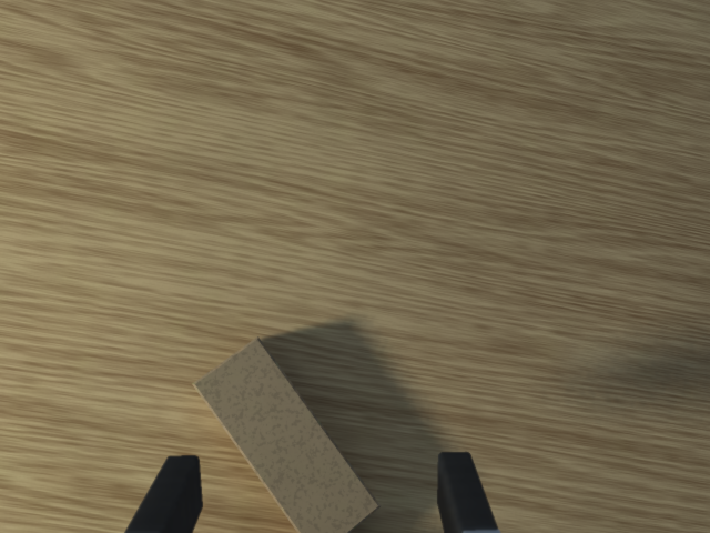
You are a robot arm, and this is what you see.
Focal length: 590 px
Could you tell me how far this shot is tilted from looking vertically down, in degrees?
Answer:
13
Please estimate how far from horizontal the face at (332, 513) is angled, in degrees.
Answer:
0
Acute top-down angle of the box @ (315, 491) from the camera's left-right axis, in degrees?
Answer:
53
